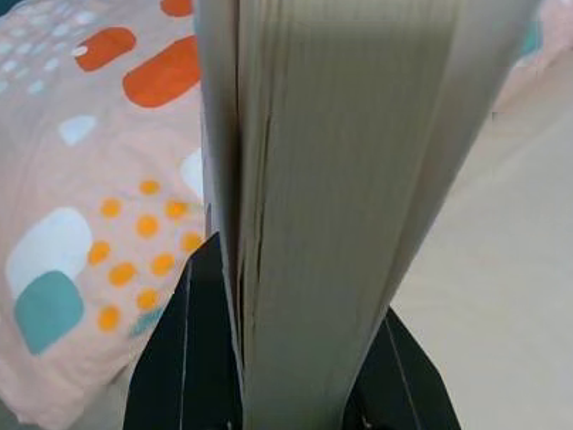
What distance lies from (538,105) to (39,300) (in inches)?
16.84

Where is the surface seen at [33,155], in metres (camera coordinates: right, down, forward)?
(-0.171, -0.040, 0.376)

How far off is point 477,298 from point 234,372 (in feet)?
1.19

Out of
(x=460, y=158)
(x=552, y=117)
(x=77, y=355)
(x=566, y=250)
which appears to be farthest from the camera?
(x=552, y=117)

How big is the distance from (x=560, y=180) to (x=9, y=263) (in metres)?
0.40

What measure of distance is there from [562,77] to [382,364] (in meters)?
0.53

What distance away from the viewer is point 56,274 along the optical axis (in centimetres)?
34.8

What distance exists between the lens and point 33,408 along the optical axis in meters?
0.35

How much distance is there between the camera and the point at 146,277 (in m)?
0.35

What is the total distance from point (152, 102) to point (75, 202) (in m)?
0.09

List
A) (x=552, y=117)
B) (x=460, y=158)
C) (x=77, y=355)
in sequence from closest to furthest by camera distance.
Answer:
1. (x=460, y=158)
2. (x=77, y=355)
3. (x=552, y=117)

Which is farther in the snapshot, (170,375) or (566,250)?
(566,250)

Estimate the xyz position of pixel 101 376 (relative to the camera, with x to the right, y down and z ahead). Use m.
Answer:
(-0.115, 0.100, 0.359)

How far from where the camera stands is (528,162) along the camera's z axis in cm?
47.7

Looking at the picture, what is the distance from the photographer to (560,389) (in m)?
0.36

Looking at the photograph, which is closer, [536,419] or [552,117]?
[536,419]

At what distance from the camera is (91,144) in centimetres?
37.2

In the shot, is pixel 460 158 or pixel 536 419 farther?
pixel 536 419

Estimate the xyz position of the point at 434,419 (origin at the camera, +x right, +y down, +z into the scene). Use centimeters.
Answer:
(1.7, 2.3, 7.0)

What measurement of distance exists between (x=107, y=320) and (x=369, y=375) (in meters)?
0.30

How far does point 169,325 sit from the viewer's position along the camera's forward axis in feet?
0.25

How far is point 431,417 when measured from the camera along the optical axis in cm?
7.0

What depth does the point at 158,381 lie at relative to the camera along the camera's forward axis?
68 mm
